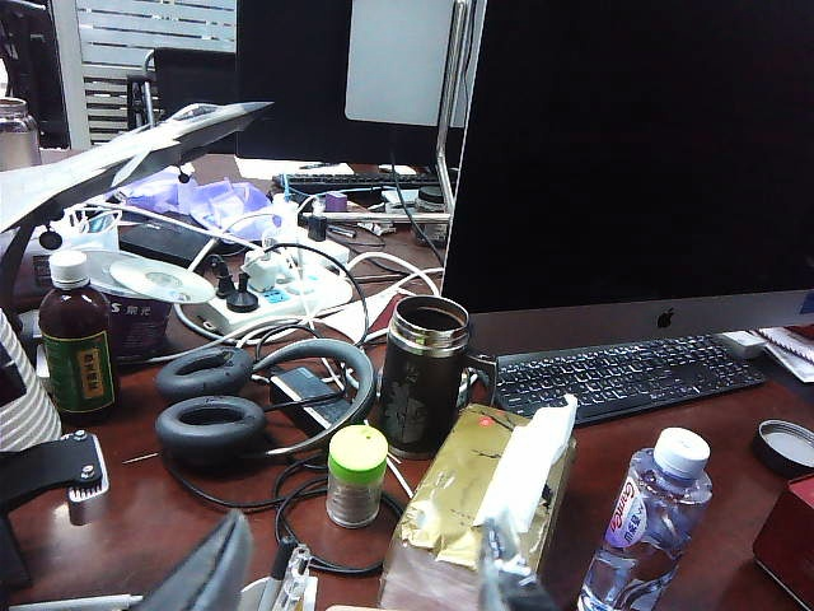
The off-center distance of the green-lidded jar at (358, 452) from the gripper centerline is 0.045 meters left.
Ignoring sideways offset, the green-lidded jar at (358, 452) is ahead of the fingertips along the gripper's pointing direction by 0.292 meters.
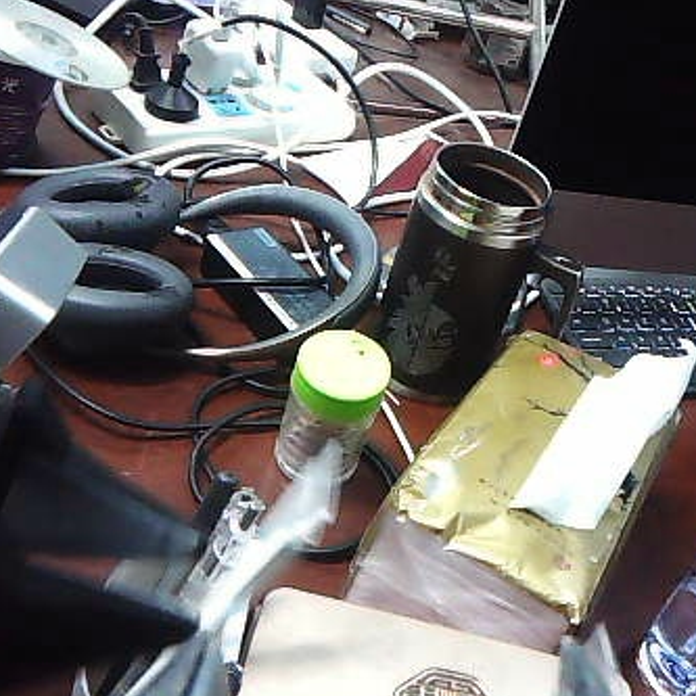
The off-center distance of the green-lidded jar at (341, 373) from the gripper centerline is 0.067 meters left.
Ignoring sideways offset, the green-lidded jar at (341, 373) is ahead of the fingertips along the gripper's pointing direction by 0.342 meters.
